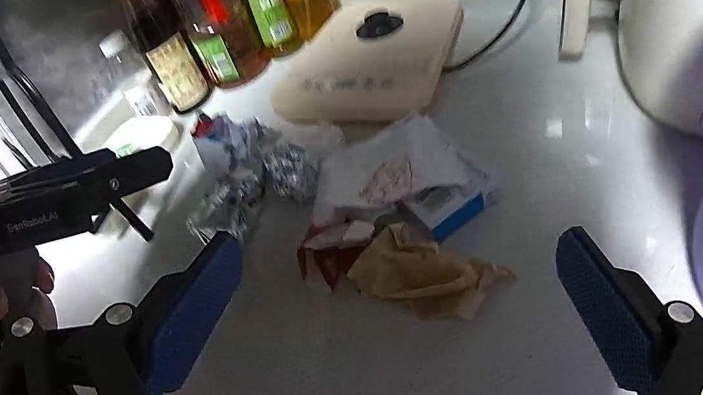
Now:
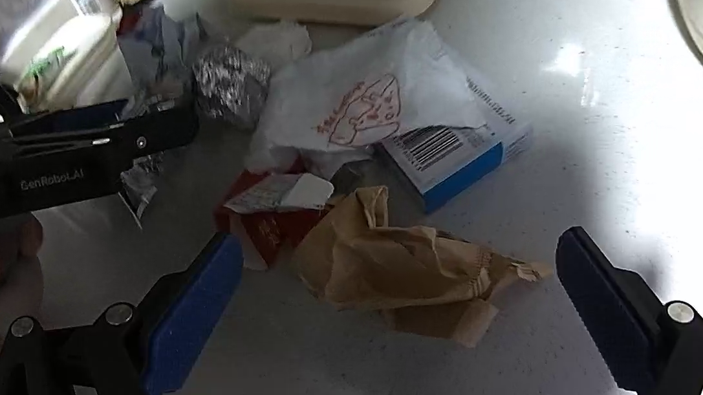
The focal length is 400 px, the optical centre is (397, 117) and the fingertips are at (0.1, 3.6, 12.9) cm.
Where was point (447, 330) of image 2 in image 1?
[451, 307]
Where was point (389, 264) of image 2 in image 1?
[411, 266]
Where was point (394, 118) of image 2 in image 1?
[408, 183]
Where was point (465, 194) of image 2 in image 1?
[460, 229]
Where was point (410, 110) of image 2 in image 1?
[419, 177]
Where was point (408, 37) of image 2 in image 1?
[415, 128]
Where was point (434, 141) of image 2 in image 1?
[436, 196]
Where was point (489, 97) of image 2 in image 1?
[471, 163]
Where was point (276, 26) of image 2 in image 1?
[317, 126]
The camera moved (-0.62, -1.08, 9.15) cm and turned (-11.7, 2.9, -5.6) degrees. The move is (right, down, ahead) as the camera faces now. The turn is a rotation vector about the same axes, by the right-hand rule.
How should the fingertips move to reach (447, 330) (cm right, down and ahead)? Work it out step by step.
In image 1: (451, 307)
Lens distortion: significant, but it mostly cancels in the depth
Corrected for the turn = (451, 307) rotated by (11.7, -2.9, 5.6) degrees = (414, 217)
Parallax in y = 217 − 330 = -113 px
Pixels from centre = 217 − 117 = 100 px
Depth = (focal length × move down − pixels from centre × move ahead) ÷ parallax = (400 × (-1.08) − 100 × 9.15) ÷ (-113) = (-432 − 915) ÷ (-113) = -1347 ÷ (-113) = 11.9 cm
Right of the camera ≈ 1.7 cm
Down from the camera ≈ 7.1 cm
Offset = (right, down, depth) − fingertips = (1.7, 7.1, 11.9) − (0.1, 3.6, 12.9) = (1.6, 3.5, -1.0) cm
Between the fingers? no
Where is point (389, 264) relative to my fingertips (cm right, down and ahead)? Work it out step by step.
In image 1: (411, 266)
Lens distortion: small
Corrected for the turn = (411, 266) rotated by (11.7, -2.9, 5.6) degrees = (381, 178)
Parallax in y = 178 − 264 = -86 px
Pixels from centre = 178 − 117 = 61 px
Depth = (focal length × move down − pixels from centre × move ahead) ÷ parallax = (400 × (-1.08) − 61 × 9.15) ÷ (-86) = (-432 − 558.15) ÷ (-86) = -990.15 ÷ (-86) = 11.5 cm
Right of the camera ≈ -0.2 cm
Down from the camera ≈ 4.5 cm
Offset = (right, down, depth) − fingertips = (-0.2, 4.5, 11.5) − (0.1, 3.6, 12.9) = (-0.3, 0.9, -1.4) cm
Between the fingers? yes
